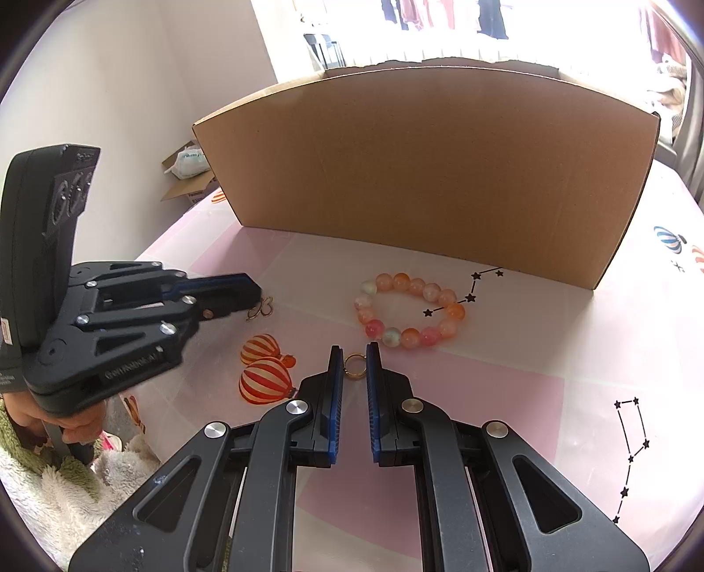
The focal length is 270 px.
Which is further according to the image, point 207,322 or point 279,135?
point 207,322

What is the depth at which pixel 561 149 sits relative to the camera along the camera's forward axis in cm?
7.4

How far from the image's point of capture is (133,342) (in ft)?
0.272

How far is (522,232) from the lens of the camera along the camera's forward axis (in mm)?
116

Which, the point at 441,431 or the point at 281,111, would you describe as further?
the point at 281,111

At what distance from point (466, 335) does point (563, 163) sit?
0.092m

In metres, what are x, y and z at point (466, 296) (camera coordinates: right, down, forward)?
(0.057, 0.006, 0.138)

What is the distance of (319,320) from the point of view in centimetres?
14.9

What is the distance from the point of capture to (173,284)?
0.138 m

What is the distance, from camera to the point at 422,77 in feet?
0.257

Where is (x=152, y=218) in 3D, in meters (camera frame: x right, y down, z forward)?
(-1.033, -0.335, 1.009)

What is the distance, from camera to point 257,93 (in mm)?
200

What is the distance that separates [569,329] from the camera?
0.355 ft

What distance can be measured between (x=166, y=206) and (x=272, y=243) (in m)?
1.297

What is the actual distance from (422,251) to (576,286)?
0.328 feet

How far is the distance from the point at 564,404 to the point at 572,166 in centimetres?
10.3

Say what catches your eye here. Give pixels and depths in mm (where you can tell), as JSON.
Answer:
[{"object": "tall cardboard box", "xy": [431, 167], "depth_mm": 113}, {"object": "fleecy sleeve", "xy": [44, 484]}, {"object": "small gold ring", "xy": [354, 365]}]

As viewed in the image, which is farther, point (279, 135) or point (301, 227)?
point (301, 227)
